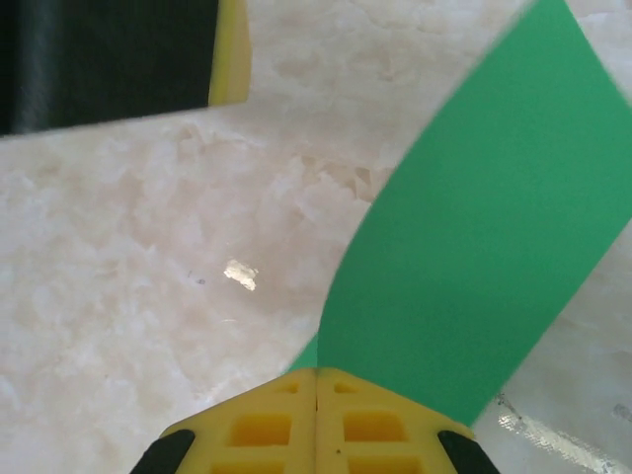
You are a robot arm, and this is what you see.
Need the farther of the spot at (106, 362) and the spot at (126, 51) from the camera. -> The spot at (106, 362)
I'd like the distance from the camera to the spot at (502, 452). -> 18.3 cm
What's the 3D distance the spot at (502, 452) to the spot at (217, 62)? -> 20.4 cm
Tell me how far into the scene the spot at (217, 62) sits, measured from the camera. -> 7.7 cm
